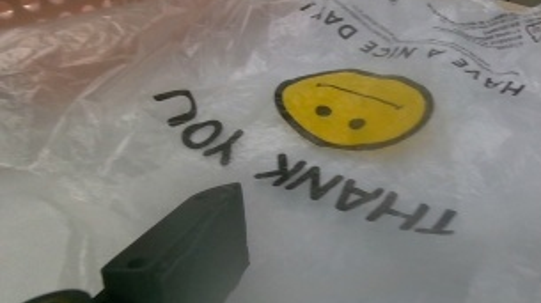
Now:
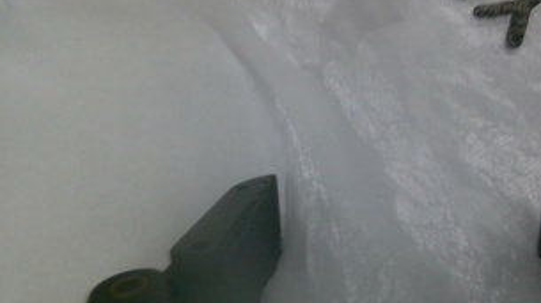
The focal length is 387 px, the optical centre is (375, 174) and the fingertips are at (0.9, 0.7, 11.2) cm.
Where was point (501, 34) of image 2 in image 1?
[218, 160]
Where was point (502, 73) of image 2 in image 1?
[218, 178]
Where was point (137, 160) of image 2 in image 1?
out of view
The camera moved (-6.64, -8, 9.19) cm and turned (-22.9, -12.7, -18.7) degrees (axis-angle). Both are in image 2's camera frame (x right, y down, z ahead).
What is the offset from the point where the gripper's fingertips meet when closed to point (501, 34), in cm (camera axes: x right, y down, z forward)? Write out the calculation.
Match in image 1: (218, 160)
Lens distortion: small
With the camera's turn undone = (218, 160) rotated by (22.9, 12.7, 18.7) degrees = (337, -39)
Parallax in x = 337 - 501 = -164 px
Pixels from centre = 337 - 375 = -38 px
Depth = (focal length · move right - pixels from centre · move ahead) / parallax = (387 · (-6.64) - (-38) · 9.19) / (-164) = (-2569.68 - (-349.22)) / (-164) = -2220.46 / (-164) = 13.5 cm
Right of the camera = (x - centre x) · depth / focal length = (501 - 375) · 13.5 / 387 = 4.4 cm
Down from the camera = (y - centre y) · depth / focal length = (34 - 174) · 13.5 / 387 = -4.9 cm
From the fingertips = (right, down, depth) - fingertips = (4.4, -4.9, 13.5) - (0.9, 0.7, 11.2) = (3.5, -5.6, 2.3) cm
Would the fingertips close on that exact spot? no
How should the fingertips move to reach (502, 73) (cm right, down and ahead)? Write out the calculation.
Match in image 1: (218, 178)
Lens distortion: small
With the camera's turn undone = (218, 178) rotated by (22.9, 12.7, 18.7) degrees = (333, -18)
Parallax in x = 333 - 502 = -169 px
Pixels from centre = 333 - 375 = -42 px
Depth = (focal length · move right - pixels from centre · move ahead) / parallax = (387 · (-6.64) - (-42) · 9.19) / (-169) = (-2569.68 - (-385.98)) / (-169) = -2183.7 / (-169) = 12.9 cm
Right of the camera = (x - centre x) · depth / focal length = (502 - 375) · 12.9 / 387 = 4.2 cm
Down from the camera = (y - centre y) · depth / focal length = (73 - 174) · 12.9 / 387 = -3.4 cm
From the fingertips = (right, down, depth) - fingertips = (4.2, -3.4, 12.9) - (0.9, 0.7, 11.2) = (3.3, -4.1, 1.7) cm
Would the fingertips close on that exact spot? no
